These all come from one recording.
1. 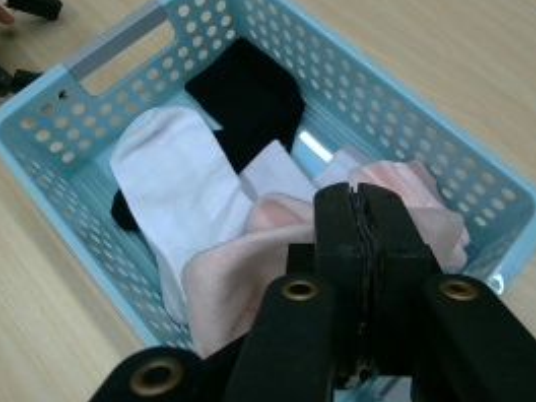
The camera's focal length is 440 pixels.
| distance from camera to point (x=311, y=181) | 33.5 cm |
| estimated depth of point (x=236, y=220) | 30.0 cm |
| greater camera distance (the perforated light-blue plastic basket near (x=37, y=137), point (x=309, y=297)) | the perforated light-blue plastic basket near (x=37, y=137) |
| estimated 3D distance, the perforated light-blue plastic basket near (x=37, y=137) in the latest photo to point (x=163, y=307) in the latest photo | 14.9 cm |
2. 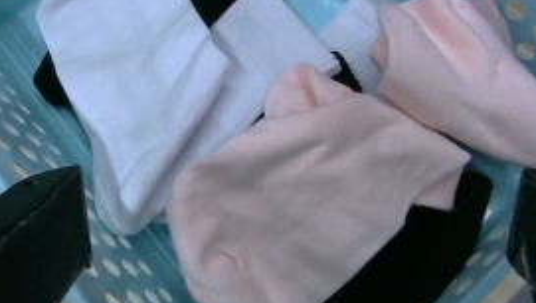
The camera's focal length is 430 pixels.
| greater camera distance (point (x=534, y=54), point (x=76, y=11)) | point (x=76, y=11) |
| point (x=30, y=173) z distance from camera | 15.8 cm |
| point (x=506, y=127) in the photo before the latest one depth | 34.1 cm |
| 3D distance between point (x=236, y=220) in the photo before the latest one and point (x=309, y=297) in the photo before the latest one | 23.2 cm |
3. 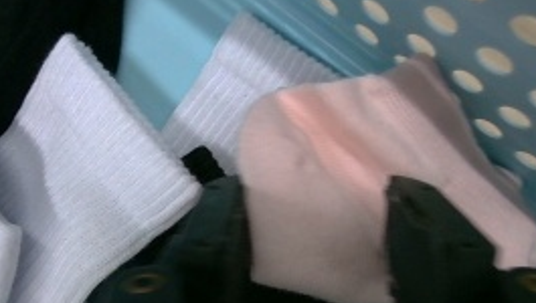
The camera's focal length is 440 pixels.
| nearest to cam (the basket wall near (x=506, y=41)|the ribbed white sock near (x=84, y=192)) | the basket wall |
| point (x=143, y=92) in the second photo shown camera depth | 20.7 cm |
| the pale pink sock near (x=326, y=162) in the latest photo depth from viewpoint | 10.9 cm |
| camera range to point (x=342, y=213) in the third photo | 9.8 cm |
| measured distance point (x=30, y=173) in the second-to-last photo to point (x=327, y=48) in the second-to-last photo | 13.8 cm |
